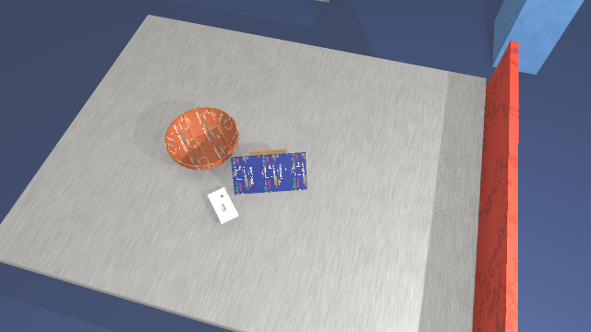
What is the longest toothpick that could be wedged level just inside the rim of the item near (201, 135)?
17.3 cm
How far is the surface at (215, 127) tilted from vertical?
51°
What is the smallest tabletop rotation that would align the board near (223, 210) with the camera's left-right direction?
61°
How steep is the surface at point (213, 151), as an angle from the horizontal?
0°
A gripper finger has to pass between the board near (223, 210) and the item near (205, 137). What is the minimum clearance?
5.3 cm
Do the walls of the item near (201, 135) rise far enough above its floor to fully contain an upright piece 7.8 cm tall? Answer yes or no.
no
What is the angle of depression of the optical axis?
57°
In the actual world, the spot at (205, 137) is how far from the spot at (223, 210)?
22.5 cm
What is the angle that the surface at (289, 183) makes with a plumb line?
37°
